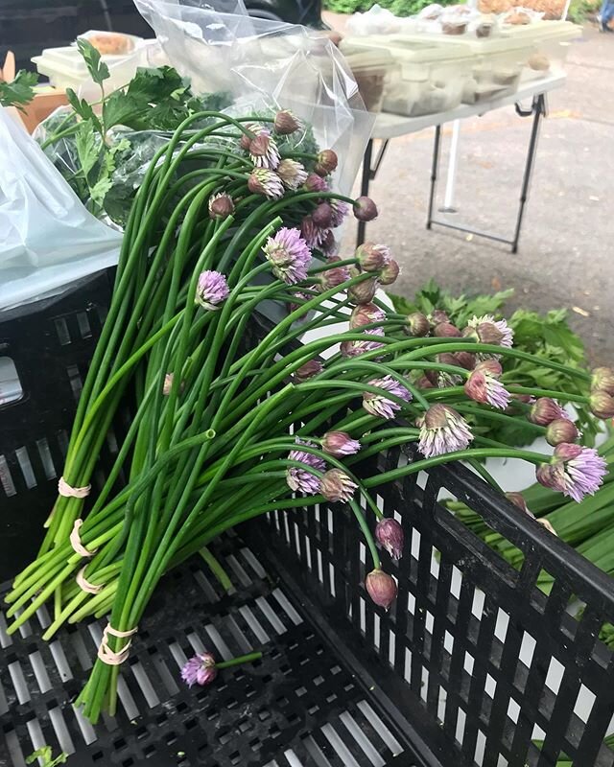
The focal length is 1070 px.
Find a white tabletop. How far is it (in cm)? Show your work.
Pixel: (461, 111)
Edge pixels: (371, 136), (563, 82)
Size in pixels = sqrt((563 - 371)^2 + (136 - 82)^2) = 199 px
Actual size: about 84.6 cm
Distance = focal length * actual size / size in pixels = 1070 * 84.6 / 199 = 454.9 cm
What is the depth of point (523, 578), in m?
2.163
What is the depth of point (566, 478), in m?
2.092
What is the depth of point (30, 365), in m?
2.549
